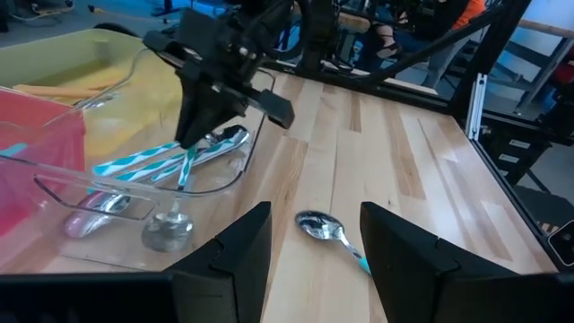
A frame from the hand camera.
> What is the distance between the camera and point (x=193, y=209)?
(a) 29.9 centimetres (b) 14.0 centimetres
a
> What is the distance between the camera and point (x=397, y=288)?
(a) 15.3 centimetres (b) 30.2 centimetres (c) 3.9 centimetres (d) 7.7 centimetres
d
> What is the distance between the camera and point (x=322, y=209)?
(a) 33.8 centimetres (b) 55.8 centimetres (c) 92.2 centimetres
a
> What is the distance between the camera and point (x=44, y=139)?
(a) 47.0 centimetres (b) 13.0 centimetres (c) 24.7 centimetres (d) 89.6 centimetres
c
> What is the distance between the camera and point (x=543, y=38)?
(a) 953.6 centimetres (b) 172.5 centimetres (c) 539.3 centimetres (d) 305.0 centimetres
d
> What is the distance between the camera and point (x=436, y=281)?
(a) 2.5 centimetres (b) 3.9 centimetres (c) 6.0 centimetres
c
